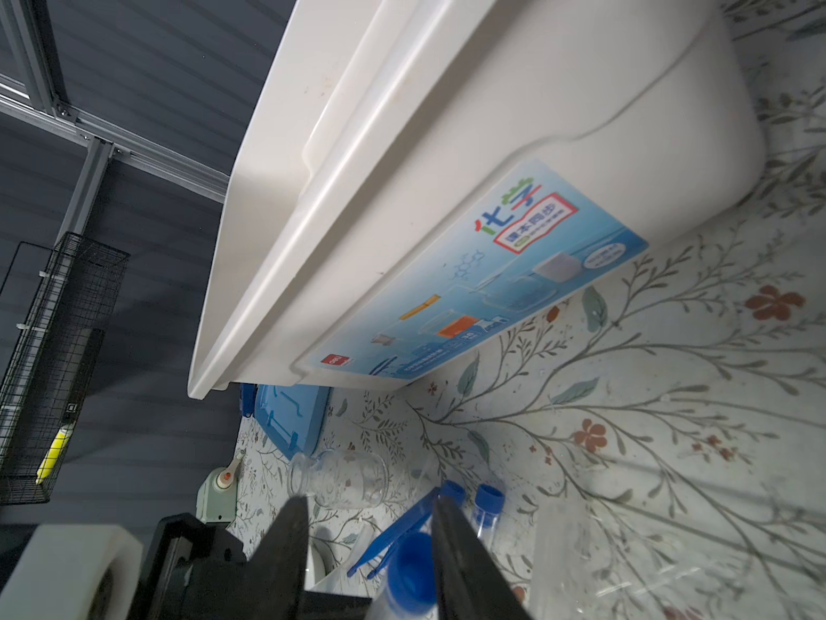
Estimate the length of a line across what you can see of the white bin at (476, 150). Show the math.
Actual size ≈ 36.3 cm
Opposite edges: (227, 199), (738, 199)
Size in pixels = 738 − 227 = 511 px
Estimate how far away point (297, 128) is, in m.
0.33
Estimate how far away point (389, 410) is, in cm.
33.9
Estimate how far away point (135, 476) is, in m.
0.69
